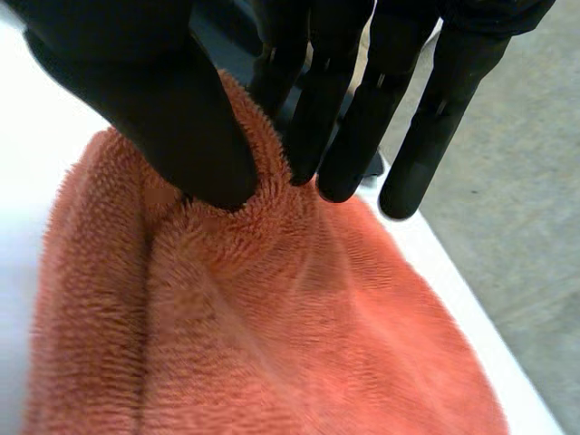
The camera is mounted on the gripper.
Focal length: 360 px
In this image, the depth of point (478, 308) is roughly 56.6 cm.
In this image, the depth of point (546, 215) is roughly 55.5 cm.
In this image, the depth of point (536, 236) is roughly 55.6 cm.
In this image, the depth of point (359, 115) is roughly 14.3 cm.
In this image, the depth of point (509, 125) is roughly 63.3 cm.
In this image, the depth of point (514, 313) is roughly 54.7 cm.
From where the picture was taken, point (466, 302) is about 52.8 cm away.
